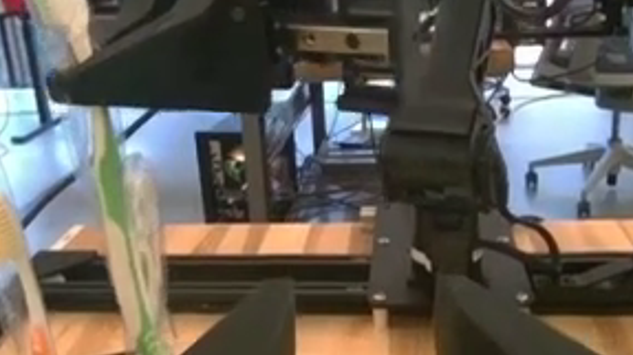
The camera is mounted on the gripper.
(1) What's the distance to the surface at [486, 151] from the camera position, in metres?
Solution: 0.534 metres or so.
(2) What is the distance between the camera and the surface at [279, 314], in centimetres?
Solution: Looks like 9.1 centimetres.
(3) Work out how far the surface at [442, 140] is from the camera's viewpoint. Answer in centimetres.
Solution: The depth is 52.4 centimetres.
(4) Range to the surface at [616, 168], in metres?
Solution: Around 2.954 metres.
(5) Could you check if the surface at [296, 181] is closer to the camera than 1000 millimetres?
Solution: Nope.
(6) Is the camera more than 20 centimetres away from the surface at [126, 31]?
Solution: Yep.
